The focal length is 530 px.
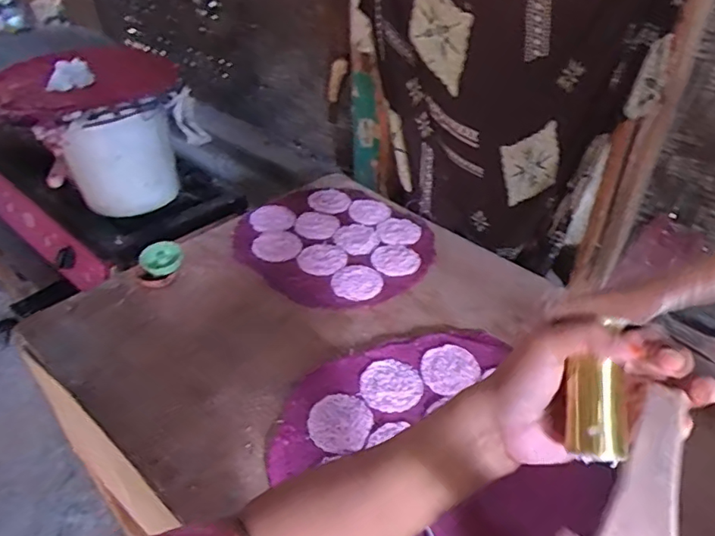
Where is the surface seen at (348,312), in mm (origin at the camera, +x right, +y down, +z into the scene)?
(-14, 70, 837)

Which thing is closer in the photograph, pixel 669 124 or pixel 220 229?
pixel 669 124

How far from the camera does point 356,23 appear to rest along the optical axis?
103.5cm

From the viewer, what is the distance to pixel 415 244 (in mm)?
967

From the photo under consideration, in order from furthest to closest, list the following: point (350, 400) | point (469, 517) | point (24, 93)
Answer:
point (24, 93) → point (350, 400) → point (469, 517)

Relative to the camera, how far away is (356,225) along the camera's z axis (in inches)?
39.34

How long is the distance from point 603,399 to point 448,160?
740 millimetres

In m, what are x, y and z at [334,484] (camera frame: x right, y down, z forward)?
(-0.016, 0.149, 0.366)

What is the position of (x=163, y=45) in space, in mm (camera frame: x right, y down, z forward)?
(-635, -730, 1777)

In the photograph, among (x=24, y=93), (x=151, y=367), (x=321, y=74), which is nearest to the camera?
(x=151, y=367)

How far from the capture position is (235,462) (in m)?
0.63

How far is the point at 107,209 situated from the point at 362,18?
0.67 m

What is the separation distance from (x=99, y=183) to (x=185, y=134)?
192 mm

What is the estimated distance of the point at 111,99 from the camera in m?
1.08

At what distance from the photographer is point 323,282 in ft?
2.88

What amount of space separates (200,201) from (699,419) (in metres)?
1.04

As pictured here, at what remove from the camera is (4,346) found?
2098mm

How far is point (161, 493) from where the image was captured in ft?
1.99

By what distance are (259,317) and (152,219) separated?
1.473 feet

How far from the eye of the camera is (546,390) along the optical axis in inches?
12.30

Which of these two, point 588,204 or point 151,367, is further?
point 588,204

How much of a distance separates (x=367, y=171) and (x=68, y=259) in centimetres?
70.3

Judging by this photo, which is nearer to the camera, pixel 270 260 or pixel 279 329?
pixel 279 329
